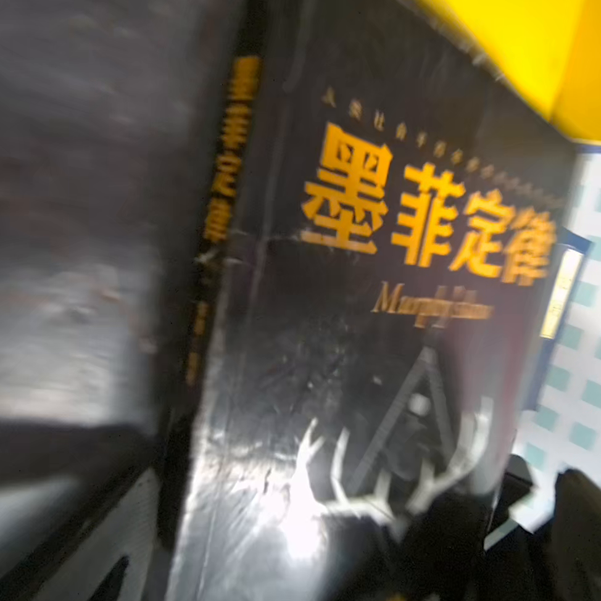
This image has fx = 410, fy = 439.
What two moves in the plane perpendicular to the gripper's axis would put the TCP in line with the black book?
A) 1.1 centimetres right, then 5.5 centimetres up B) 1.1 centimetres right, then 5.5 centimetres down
A)
